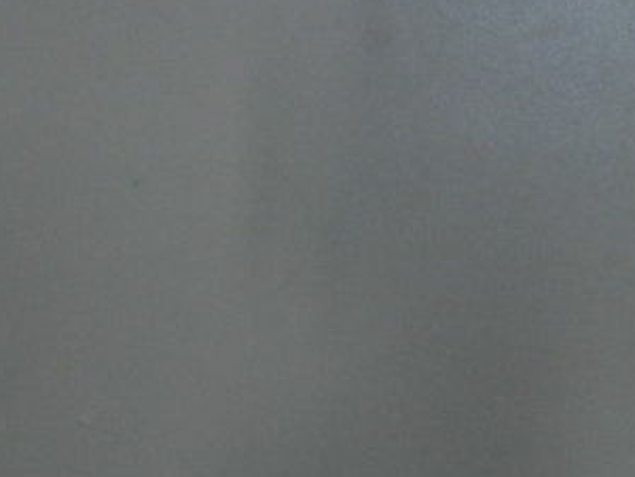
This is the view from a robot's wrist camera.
spatial distance the surface at (123, 325) to the surface at (157, 238): 1.4 inches
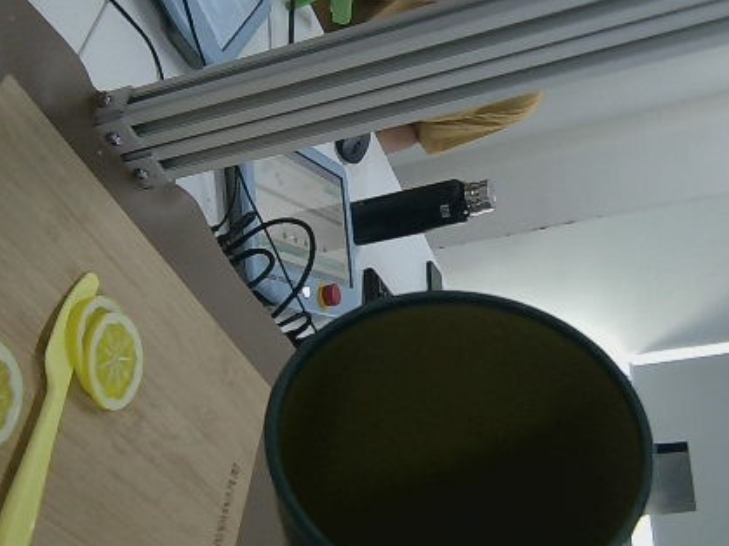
spatial distance the surface at (77, 11) to the surface at (20, 213): 13.7 inches
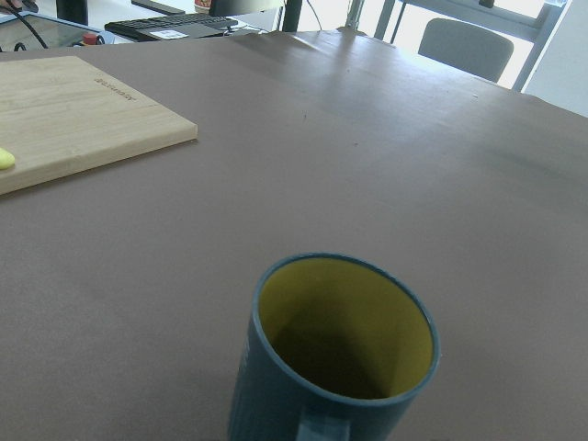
spatial distance the surface at (17, 379) to the surface at (210, 91): 19.4 inches
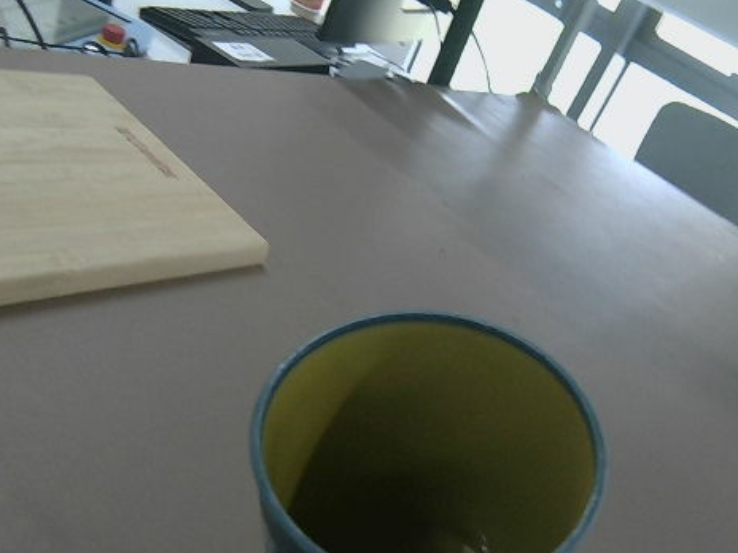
spatial distance the surface at (595, 547) to the surface at (730, 552): 4.6 inches
